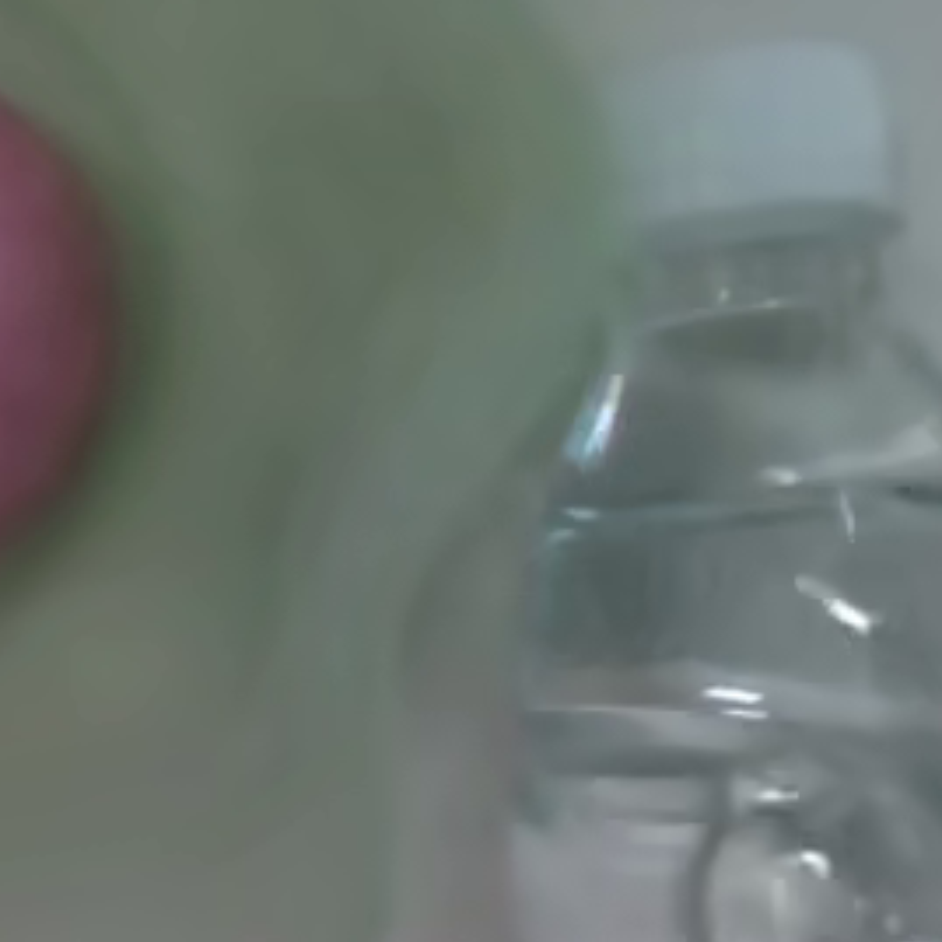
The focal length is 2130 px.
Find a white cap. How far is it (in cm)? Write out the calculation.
Location: (768, 134)
Endpoints: (618, 139), (888, 131)
Size in pixels = √((888 − 618)² + (139 − 131)²) = 270 px
Real size ≈ 3.0 cm
Depth = focal length × real size ÷ size in pixels = 2130 × 3.0 ÷ 270 = 23.7 cm
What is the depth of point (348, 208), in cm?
25.1
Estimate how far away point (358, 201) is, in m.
0.251
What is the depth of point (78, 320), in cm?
23.0
